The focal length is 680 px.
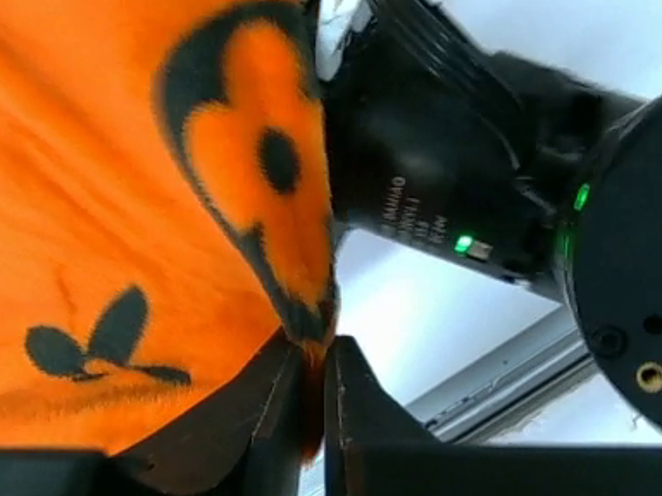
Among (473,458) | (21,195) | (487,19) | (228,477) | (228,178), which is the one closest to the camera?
(473,458)

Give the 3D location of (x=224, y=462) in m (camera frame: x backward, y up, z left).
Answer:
(-0.079, -0.025, 0.012)

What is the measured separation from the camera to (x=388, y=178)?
0.175 m

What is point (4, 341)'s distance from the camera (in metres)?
0.244

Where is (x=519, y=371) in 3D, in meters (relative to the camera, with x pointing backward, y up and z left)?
(-0.391, -0.069, -0.107)

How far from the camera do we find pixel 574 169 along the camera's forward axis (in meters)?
0.159

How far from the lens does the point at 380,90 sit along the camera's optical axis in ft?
0.558

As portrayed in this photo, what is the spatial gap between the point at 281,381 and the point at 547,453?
0.080 metres

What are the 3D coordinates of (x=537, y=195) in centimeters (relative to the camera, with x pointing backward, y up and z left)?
(-16.4, 1.3, -4.9)

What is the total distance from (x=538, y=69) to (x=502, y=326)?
0.236 m

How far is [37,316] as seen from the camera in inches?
9.35

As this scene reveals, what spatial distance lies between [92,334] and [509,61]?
158mm

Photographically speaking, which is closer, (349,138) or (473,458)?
(473,458)

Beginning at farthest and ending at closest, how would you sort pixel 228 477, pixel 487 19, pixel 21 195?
pixel 487 19 > pixel 21 195 > pixel 228 477

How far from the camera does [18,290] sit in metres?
0.236

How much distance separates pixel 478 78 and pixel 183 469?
0.121m

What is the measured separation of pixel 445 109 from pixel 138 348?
0.424ft

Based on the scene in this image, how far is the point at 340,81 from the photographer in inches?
6.75

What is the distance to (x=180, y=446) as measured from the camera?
84 millimetres

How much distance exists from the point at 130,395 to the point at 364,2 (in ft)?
0.484

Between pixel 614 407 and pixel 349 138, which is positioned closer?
pixel 349 138

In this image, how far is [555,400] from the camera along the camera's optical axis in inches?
15.42
